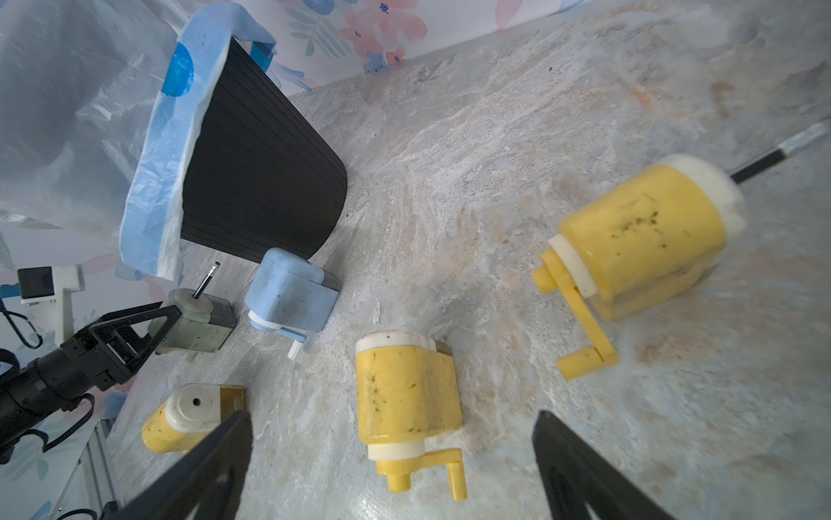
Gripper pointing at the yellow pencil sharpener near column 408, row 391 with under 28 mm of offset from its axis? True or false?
false
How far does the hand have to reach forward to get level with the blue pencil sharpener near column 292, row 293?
approx. 181 mm
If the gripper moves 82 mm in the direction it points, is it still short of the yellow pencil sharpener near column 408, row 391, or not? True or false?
false
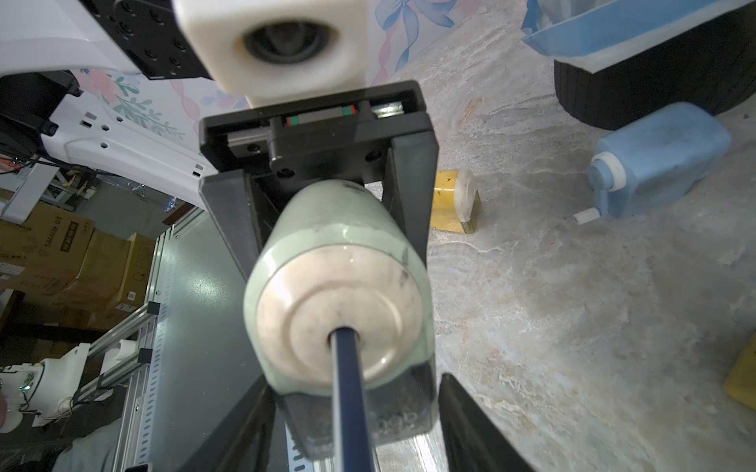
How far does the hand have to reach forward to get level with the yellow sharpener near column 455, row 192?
approx. 220 mm
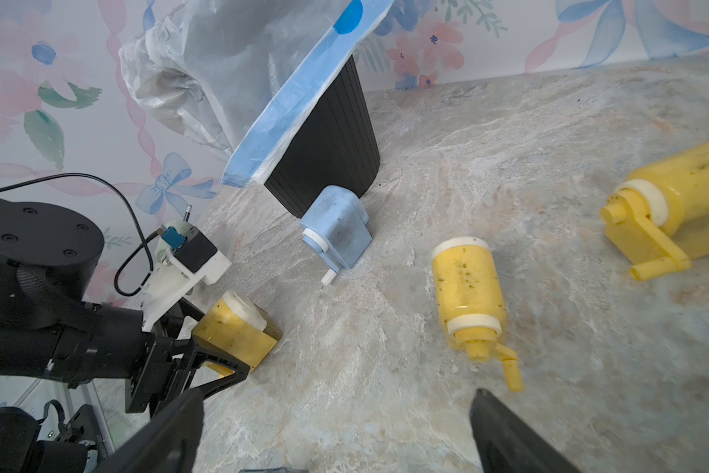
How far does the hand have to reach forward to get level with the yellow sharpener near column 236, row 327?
approx. 171 mm
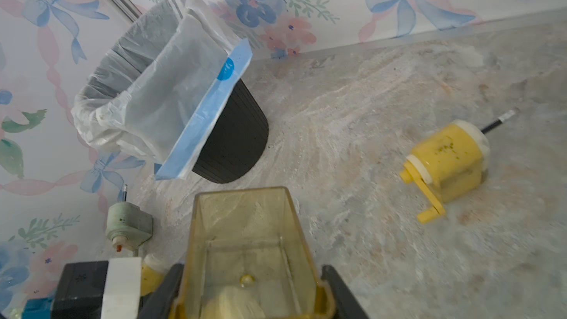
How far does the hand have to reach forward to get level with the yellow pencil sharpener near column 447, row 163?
approx. 170 mm
